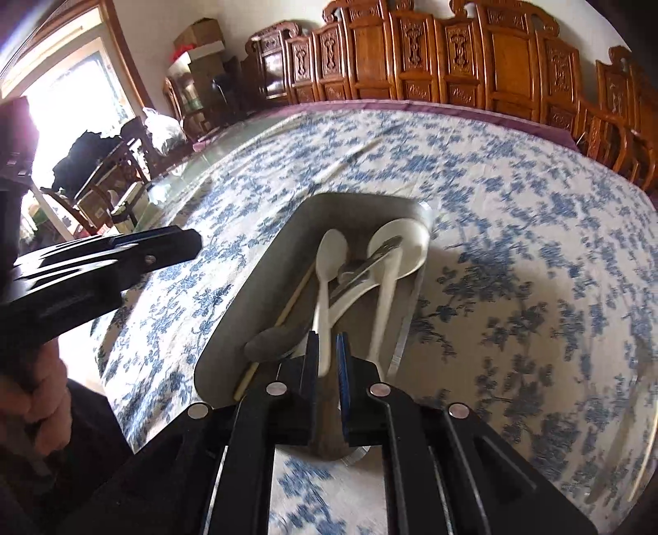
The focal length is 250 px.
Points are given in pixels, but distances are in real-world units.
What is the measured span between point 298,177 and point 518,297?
0.347 m

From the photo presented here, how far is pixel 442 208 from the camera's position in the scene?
0.266m

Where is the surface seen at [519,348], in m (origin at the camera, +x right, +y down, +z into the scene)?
(0.150, 0.055, 0.151)

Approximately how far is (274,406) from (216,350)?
11.4 cm

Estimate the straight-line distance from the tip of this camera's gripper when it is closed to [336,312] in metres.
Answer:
0.064

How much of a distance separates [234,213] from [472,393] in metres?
0.374

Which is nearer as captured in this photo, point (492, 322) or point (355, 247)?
point (492, 322)

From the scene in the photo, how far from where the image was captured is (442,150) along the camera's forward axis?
35.5 cm

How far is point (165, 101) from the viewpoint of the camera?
130.0 cm

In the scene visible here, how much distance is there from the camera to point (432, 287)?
207mm

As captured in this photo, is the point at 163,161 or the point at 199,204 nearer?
the point at 199,204

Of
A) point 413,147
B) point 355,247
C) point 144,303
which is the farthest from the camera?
point 413,147

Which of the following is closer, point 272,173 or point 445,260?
point 445,260

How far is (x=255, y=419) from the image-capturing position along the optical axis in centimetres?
6.1

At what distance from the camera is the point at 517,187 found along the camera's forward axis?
263mm

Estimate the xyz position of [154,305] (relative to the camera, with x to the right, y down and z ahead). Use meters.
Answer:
(-0.229, 0.037, 0.278)

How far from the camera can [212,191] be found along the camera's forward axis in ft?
1.470

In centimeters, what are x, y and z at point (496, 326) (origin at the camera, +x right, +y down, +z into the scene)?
(13.6, 3.9, 16.9)

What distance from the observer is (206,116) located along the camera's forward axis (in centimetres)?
134.2

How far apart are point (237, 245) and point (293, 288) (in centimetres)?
12.0

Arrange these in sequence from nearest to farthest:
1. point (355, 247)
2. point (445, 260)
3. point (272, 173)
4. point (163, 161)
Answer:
point (445, 260) < point (355, 247) < point (272, 173) < point (163, 161)

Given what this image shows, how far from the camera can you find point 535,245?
202 mm

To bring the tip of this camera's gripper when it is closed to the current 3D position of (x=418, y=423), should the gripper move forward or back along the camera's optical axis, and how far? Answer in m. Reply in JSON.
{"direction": "back", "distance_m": 0.069}

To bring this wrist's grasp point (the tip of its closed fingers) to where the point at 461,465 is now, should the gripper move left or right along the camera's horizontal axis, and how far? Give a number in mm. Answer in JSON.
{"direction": "right", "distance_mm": 33}

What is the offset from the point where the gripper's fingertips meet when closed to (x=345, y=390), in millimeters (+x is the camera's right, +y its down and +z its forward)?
(5, 2, -49)

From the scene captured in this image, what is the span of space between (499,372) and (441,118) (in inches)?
21.68

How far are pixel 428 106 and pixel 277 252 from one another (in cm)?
105.5
